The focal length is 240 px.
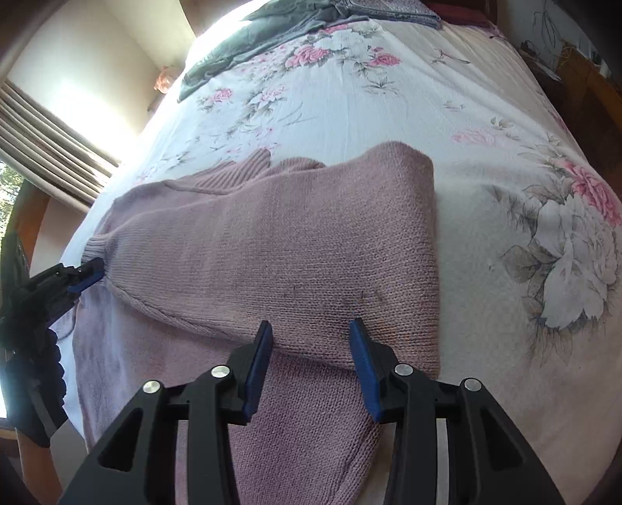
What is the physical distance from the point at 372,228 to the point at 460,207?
8.5cm

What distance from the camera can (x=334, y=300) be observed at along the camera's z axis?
0.123 meters

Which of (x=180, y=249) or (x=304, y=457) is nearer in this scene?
(x=304, y=457)

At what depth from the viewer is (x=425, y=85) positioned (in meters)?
0.365

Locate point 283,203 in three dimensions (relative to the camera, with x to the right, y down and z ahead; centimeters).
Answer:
(-2.0, -4.4, 16.7)

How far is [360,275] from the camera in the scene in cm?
12.1

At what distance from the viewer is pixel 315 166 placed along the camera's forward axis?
0.196m

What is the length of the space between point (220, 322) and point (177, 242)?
105 mm

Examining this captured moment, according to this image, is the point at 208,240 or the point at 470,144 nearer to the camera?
the point at 208,240

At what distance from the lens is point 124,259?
207 millimetres

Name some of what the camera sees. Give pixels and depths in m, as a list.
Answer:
- bed [486, 128]: 0.249 m
- sweater [280, 241]: 0.153 m

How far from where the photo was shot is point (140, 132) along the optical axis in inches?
44.50

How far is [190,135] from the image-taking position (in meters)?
0.537

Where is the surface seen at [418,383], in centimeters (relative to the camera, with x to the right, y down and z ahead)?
(3.6, 4.0, 6.7)

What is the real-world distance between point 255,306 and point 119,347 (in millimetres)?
202

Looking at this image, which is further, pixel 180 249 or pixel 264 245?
pixel 180 249

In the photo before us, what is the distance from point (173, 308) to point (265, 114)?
513 millimetres

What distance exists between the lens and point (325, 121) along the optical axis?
393 mm
